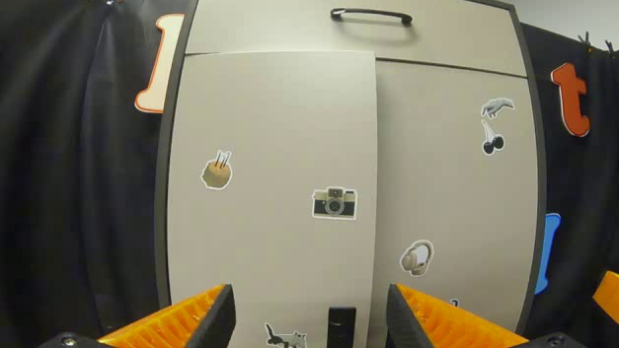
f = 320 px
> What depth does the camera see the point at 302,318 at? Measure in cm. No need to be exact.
35 cm
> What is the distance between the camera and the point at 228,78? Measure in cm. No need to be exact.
38 cm
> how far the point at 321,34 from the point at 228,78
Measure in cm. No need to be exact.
15 cm
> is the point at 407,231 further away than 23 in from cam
Nope
